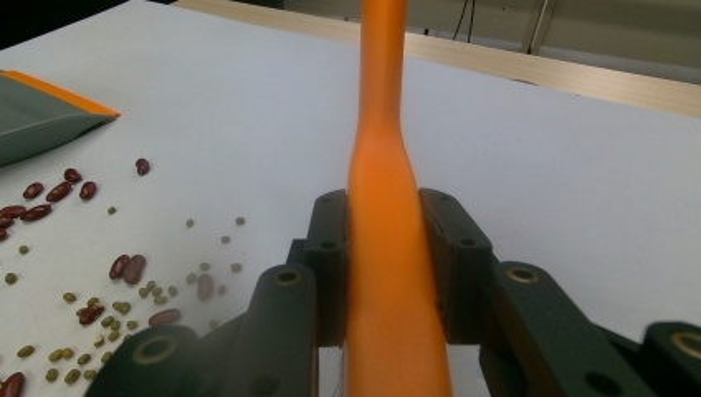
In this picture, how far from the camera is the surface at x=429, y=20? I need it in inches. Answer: 53.2 inches
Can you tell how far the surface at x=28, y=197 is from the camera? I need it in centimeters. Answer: 23.9 centimeters
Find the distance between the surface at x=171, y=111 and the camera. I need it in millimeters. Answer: 309 millimeters
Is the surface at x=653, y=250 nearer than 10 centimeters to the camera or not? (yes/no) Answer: no
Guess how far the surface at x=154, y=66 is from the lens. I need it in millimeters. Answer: 370 millimeters
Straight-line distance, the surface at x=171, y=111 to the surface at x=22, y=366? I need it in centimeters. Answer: 20.9 centimeters
